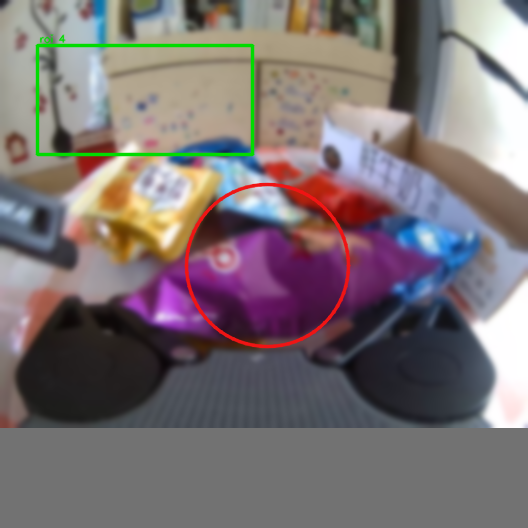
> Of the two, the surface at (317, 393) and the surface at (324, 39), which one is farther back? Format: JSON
{"value": "surface at (324, 39)"}
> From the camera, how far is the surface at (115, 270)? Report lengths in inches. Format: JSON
{"value_in": 6.8}
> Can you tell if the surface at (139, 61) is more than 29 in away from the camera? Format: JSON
{"value": false}
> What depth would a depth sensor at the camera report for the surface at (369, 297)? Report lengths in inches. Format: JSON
{"value_in": 2.9}
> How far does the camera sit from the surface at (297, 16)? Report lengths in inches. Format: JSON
{"value_in": 11.9}
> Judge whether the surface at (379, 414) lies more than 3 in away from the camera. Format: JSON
{"value": false}
